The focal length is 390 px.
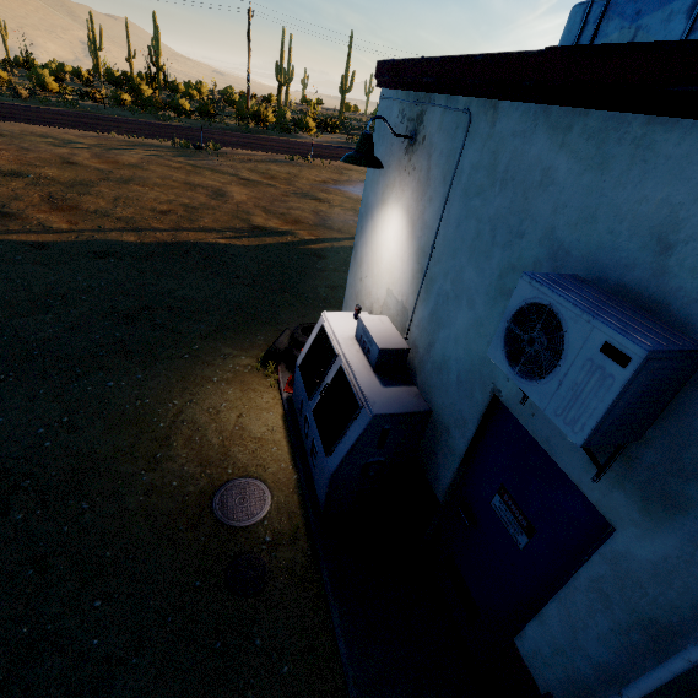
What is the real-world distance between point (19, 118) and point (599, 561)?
1258 inches

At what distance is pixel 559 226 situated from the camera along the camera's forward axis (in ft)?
8.01

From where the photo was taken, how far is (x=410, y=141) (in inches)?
166

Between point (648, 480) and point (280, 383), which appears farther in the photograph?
point (280, 383)

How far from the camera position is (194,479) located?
4600 millimetres

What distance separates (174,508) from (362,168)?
83.9 feet

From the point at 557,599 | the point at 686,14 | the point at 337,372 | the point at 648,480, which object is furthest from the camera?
the point at 337,372

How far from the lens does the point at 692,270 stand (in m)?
1.78

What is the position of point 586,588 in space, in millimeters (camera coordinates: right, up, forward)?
(1363, -1376, 2248)

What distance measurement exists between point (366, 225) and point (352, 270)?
759 mm

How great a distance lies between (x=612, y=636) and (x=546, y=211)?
2.45 metres

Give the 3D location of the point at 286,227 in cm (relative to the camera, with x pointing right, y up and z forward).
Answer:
(-219, 419, 1372)

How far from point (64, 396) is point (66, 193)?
37.0 ft

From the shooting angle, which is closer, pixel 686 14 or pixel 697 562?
pixel 697 562

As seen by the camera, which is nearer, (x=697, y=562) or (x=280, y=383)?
(x=697, y=562)

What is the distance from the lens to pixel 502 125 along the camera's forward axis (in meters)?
2.92

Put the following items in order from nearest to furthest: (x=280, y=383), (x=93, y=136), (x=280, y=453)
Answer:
1. (x=280, y=453)
2. (x=280, y=383)
3. (x=93, y=136)

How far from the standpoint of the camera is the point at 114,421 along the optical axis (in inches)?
206

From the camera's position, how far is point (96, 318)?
288 inches

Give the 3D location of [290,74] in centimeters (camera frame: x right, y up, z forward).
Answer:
(-1043, 4796, 7023)

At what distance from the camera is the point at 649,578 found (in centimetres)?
193

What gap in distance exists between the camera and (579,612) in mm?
2292

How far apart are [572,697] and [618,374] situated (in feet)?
6.96
